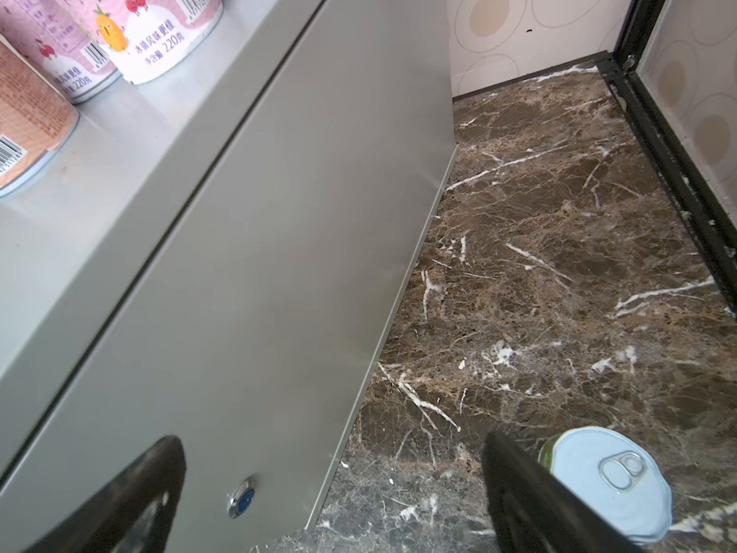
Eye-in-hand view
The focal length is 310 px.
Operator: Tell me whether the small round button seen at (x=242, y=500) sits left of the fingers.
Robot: yes
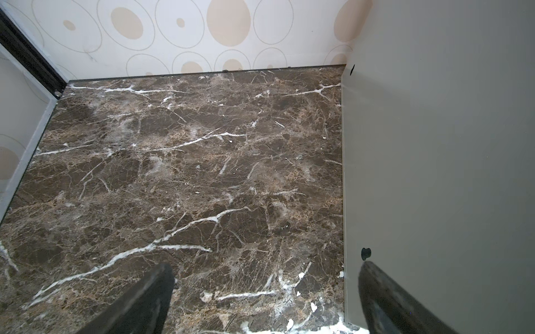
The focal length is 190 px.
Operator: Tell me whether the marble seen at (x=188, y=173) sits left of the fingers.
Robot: yes
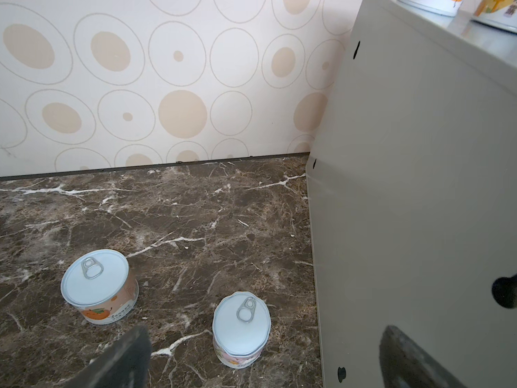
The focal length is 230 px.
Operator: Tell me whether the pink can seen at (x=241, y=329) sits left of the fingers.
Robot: yes
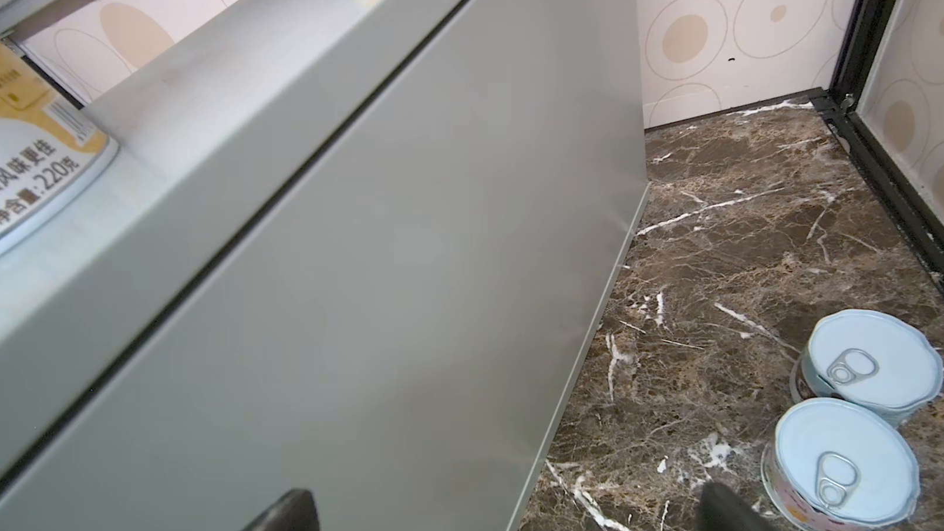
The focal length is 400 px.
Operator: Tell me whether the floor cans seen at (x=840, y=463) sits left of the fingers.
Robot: no
